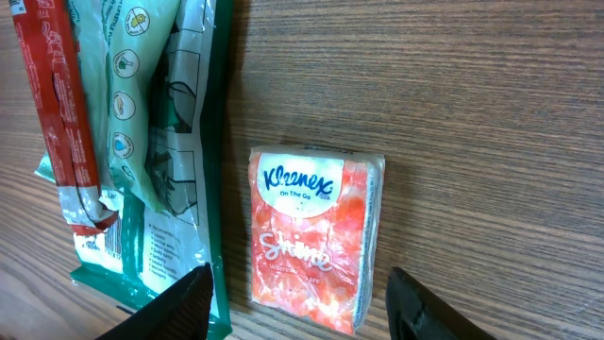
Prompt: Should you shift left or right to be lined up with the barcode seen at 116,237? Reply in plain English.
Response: In the photo, the barcode seen at 116,237 is found to the left of the gripper.

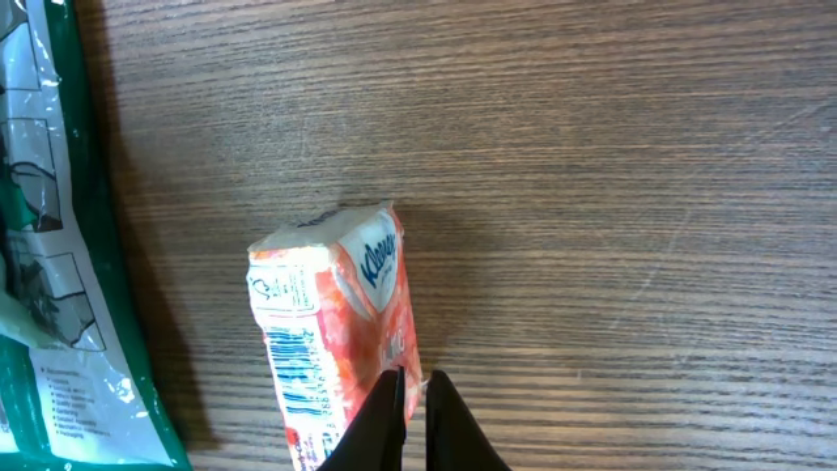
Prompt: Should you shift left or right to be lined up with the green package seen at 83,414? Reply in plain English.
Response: In the photo, the green package seen at 83,414 is found to the left of the gripper.

